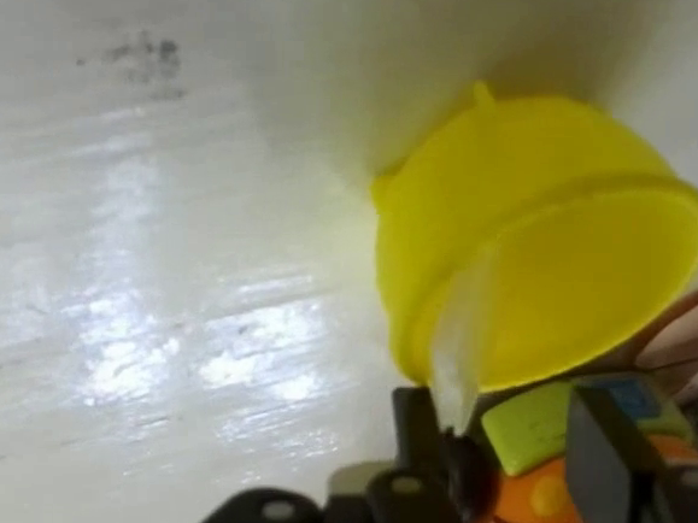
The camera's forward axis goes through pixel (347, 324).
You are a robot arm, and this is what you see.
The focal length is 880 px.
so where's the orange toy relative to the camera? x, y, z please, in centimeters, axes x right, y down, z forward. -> (5.4, 4.9, 24.9)
